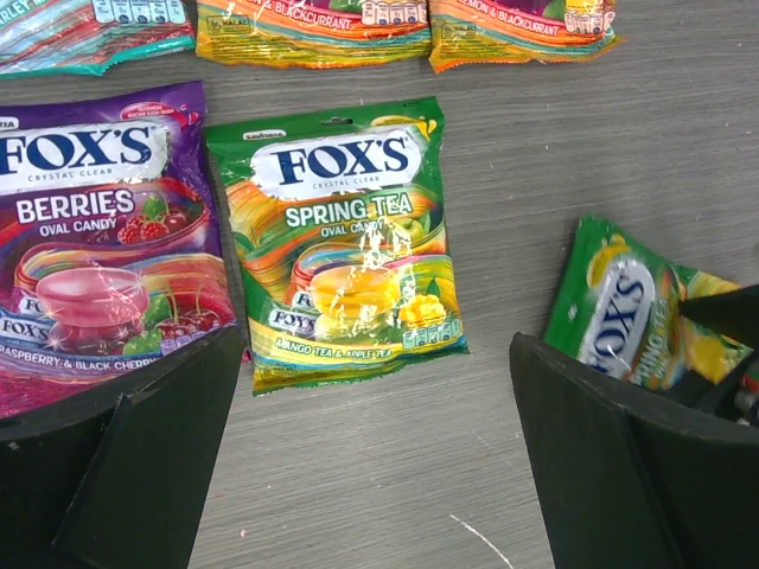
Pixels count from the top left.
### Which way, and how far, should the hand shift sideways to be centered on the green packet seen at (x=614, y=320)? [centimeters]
Right: 16.0 cm

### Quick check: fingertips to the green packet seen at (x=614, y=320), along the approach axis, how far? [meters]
0.098 m

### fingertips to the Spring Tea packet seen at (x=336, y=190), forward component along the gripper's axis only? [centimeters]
12.1 cm

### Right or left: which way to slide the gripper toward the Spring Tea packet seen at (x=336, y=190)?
Left

